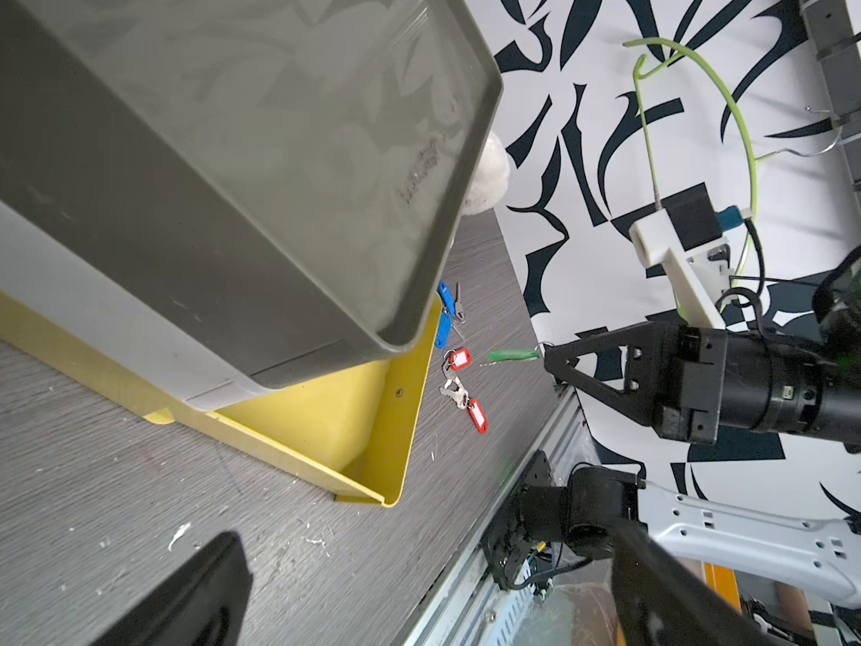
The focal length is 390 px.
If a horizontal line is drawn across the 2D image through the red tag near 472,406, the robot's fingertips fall below it.
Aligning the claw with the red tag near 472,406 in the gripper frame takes 0.064 m right and 0.218 m down.
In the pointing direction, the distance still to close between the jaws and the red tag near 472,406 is 0.348 m.
